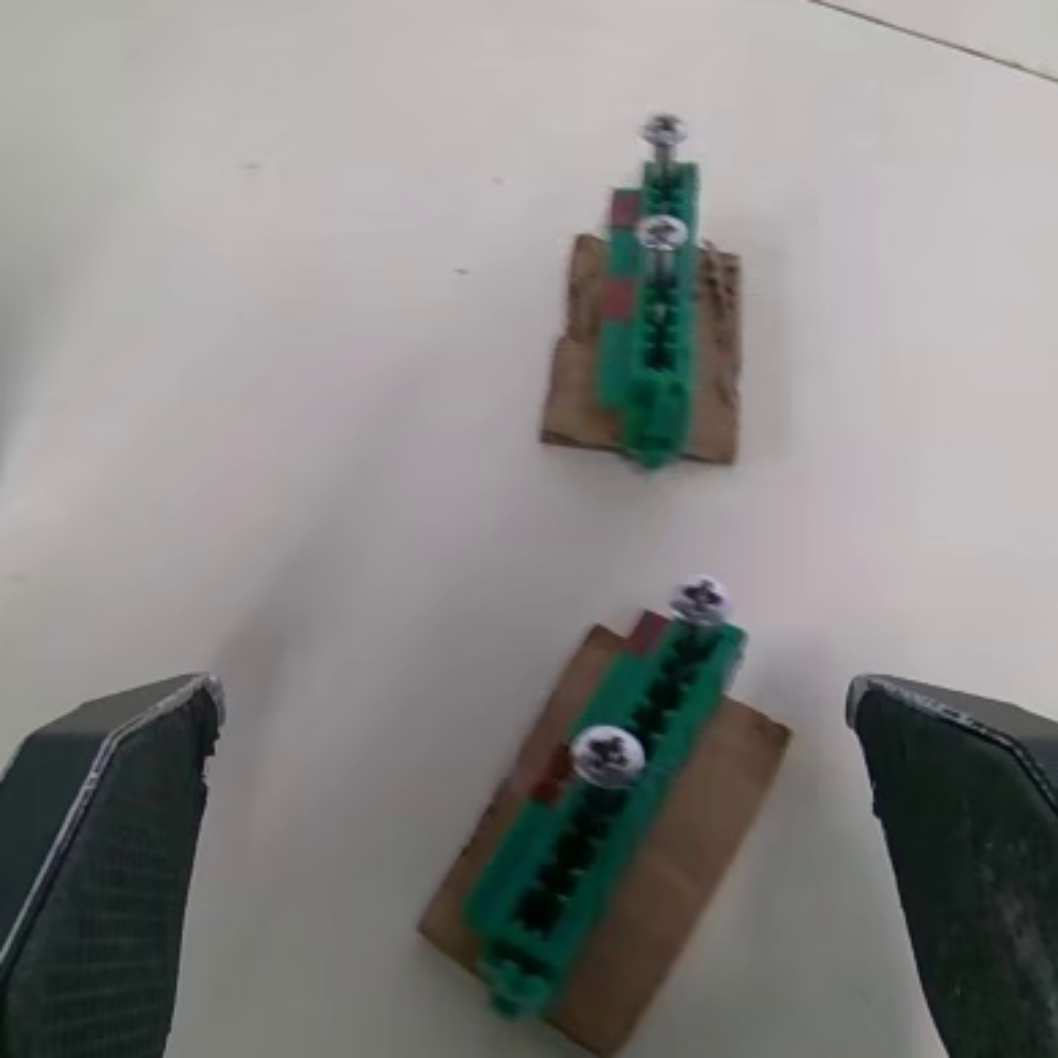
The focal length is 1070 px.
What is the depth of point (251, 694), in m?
0.136
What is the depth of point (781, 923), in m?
0.120
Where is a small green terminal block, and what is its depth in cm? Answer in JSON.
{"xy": [539, 898], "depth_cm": 11.0}
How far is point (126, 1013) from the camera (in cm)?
7.5
